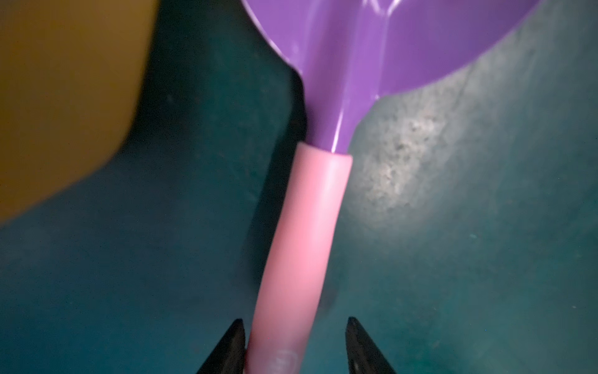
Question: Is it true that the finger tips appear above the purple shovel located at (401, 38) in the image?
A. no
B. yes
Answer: A

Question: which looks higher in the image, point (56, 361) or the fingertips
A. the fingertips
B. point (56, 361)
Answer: A

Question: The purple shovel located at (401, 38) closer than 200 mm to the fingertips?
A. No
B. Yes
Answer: B

